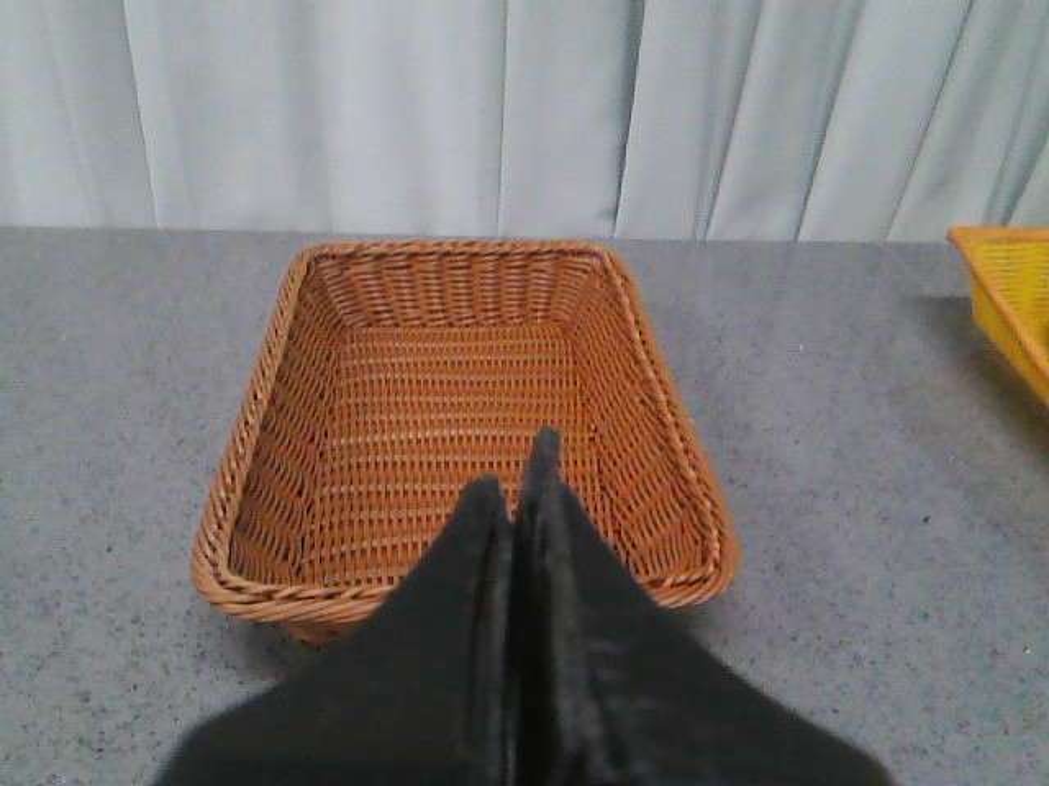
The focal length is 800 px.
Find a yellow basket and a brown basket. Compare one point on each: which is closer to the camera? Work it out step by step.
Yellow basket: pixel (1007, 261), depth ≈ 66.0 cm
Brown basket: pixel (417, 359), depth ≈ 58.4 cm
Comparison: 58.4 < 66.0
Closer: brown basket
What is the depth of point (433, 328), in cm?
62.2
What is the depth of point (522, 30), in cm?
67.6
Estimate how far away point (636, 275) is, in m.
0.737
